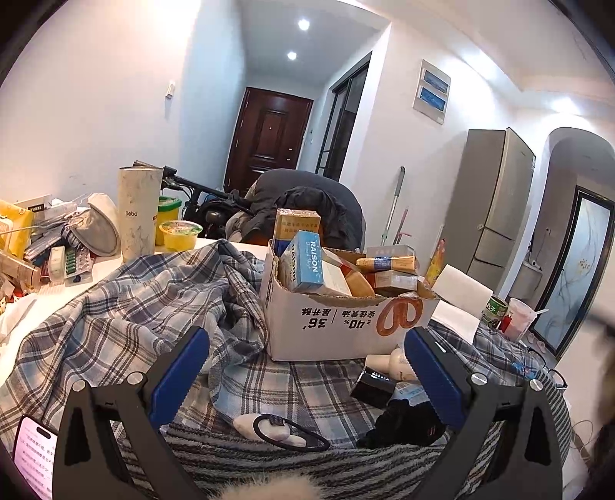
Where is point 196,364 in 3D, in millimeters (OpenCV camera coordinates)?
(-49, 46, 88)

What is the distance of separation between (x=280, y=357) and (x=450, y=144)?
6.804ft

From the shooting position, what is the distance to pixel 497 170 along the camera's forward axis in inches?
48.26

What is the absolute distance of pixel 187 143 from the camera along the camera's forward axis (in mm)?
1512

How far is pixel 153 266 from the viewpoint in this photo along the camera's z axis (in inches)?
12.90

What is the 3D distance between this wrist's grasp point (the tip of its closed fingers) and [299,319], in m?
0.102

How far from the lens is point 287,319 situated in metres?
0.226

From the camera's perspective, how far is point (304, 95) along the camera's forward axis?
11.201ft

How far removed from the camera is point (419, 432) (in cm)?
13.4

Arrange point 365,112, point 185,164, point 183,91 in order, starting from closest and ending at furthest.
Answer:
point 183,91 → point 365,112 → point 185,164

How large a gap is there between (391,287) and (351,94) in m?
2.576

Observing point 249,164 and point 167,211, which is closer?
point 167,211

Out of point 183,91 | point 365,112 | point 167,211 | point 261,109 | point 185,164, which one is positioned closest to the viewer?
point 167,211

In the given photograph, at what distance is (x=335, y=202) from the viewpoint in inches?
32.36

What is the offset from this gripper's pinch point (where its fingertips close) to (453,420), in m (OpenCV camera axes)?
(0.050, 0.020, -0.076)

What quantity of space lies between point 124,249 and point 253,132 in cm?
395.2

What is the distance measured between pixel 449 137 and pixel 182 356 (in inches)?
85.14

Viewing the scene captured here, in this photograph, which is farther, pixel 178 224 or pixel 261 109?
pixel 261 109

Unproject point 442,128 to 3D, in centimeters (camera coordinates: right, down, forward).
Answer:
(109.8, -106.6, 146.6)

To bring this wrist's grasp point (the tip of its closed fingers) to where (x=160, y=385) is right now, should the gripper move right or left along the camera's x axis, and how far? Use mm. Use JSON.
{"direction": "left", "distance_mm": 49}

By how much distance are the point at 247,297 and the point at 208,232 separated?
947mm

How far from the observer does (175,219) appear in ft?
1.474

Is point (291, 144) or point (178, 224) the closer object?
point (178, 224)

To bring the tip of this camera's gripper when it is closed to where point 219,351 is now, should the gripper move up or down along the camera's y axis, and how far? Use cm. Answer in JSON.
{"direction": "down", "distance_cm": 4.0}

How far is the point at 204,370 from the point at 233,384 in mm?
37

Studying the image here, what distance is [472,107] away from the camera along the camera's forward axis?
139.6 centimetres

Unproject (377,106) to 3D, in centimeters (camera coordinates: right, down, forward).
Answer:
(49.5, -107.7, 135.3)
